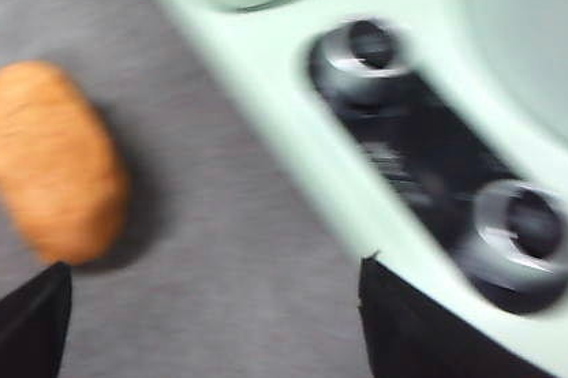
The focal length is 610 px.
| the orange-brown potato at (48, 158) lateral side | left |
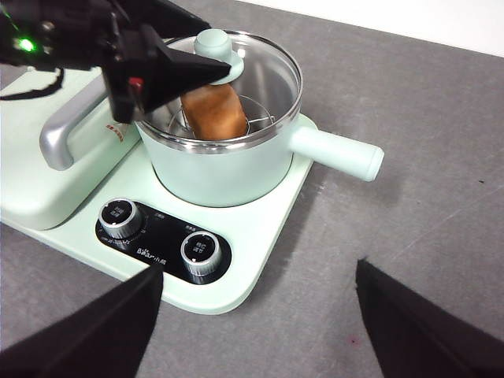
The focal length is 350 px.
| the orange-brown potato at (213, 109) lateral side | left |
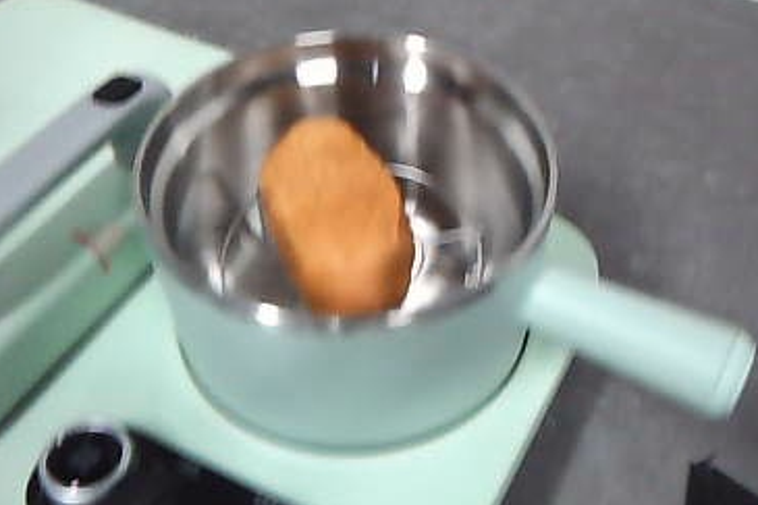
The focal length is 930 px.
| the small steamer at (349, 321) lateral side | left |
